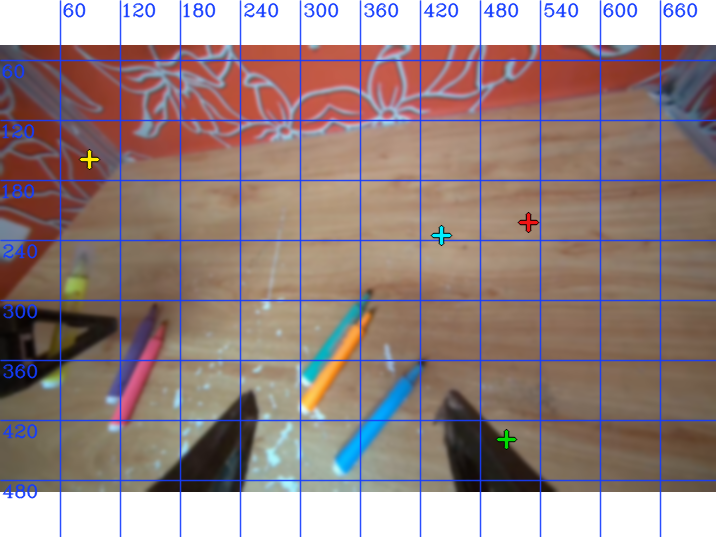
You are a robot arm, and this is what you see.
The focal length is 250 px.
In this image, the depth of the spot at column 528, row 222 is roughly 316 mm.
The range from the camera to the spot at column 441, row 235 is 333 mm.
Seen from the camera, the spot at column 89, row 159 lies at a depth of 640 mm.
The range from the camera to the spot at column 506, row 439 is 214 mm.
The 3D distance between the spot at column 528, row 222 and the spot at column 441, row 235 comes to 105 mm.
